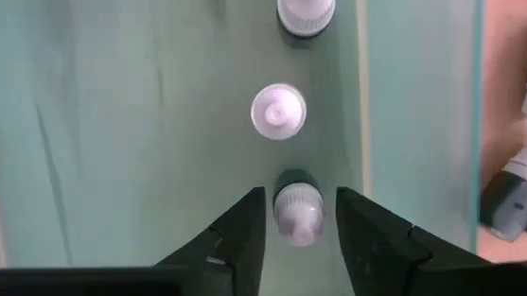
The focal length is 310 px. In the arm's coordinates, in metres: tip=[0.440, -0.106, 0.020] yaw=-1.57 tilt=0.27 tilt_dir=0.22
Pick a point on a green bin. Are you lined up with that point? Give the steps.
Green bin: at (118, 125)
Going straight down, the gripper lands at: (306, 203)
Offset right in the picture ≈ -0.081 m
Offset up in the picture ≈ 0.026 m
Picture right, in the arm's axes = (cos(yaw), sin(yaw)) = (cos(-1.57), sin(-1.57)) = (0.001, -1.000)
Picture up, in the arm's axes = (-sin(yaw), cos(yaw)) = (1.000, 0.001)
Move = offset right * picture right + offset up * picture up = -0.081 * (0.001, -1.000) + 0.026 * (1.000, 0.001) = (0.026, 0.081) m
Target = tip + move = (0.440, -0.106) + (0.026, 0.081) = (0.466, -0.025) m
Length of the move = sqrt(0.026^2 + 0.081^2) = 0.085 m
Lined up (within 0.02 m)? 0.085 >= 0.02, so no
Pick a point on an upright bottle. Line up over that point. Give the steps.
Upright bottle: at (297, 210)
Going straight down, the gripper lands at: (306, 203)
Offset right in the picture ≈ -0.003 m
Offset up in the picture ≈ 0.001 m
Picture right, in the arm's axes = (cos(yaw), sin(yaw)) = (cos(-1.57), sin(-1.57)) = (0.001, -1.000)
Picture up, in the arm's axes = (-sin(yaw), cos(yaw)) = (1.000, 0.001)
Move = offset right * picture right + offset up * picture up = -0.003 * (0.001, -1.000) + 0.001 * (1.000, 0.001) = (0.001, 0.003) m
Target = tip + move = (0.440, -0.106) + (0.001, 0.003) = (0.441, -0.103) m
Length of the move = sqrt(0.001^2 + 0.003^2) = 0.003 m
Lined up to begin with (within 0.02 m)? 0.003 < 0.02, so yes
